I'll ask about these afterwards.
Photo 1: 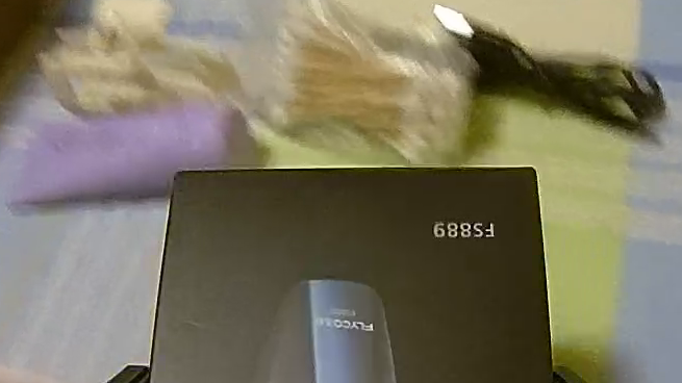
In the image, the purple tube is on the left.
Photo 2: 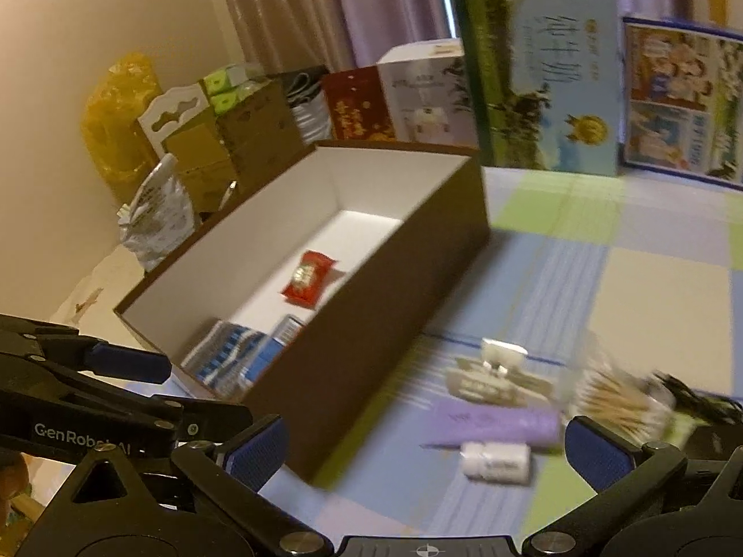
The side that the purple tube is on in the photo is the right.
